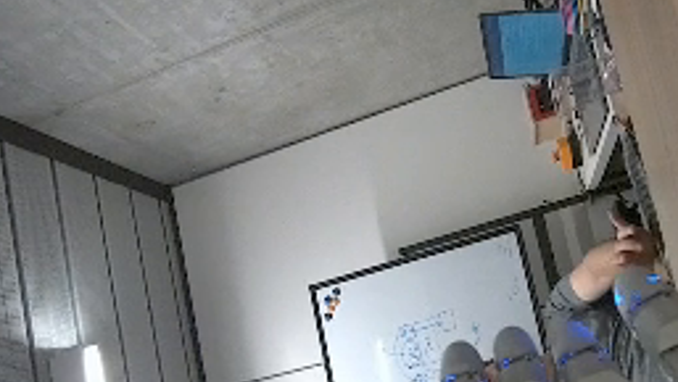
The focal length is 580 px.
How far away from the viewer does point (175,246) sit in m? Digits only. 2.66
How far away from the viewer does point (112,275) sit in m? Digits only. 2.24
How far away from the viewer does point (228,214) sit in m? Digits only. 2.70
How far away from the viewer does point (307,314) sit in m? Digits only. 2.51
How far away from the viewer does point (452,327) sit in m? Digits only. 2.01
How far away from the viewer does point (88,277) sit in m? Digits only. 2.11
